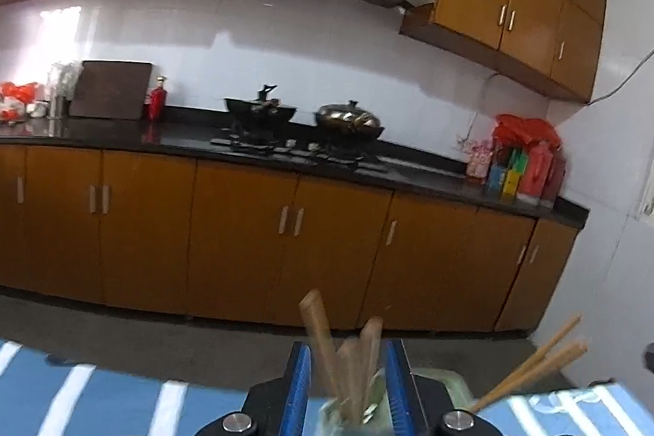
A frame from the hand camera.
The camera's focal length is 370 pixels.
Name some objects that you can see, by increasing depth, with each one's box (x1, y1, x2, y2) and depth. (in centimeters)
wooden cabinet: [23, 146, 101, 303]; 114.1 cm
wooden cabinet: [99, 152, 196, 314]; 122.2 cm
wooden cabinet: [187, 162, 297, 322]; 135.2 cm
dark cutting board: [69, 60, 152, 120]; 139.6 cm
wooden cabinet: [270, 178, 392, 330]; 147.1 cm
red bottle: [148, 76, 167, 121]; 148.5 cm
wooden cabinet: [357, 194, 476, 330]; 158.3 cm
wooden cabinet: [551, 1, 602, 100]; 159.4 cm
wooden cabinet: [432, 208, 535, 332]; 174.2 cm
wooden cabinet: [496, 219, 577, 331]; 182.5 cm

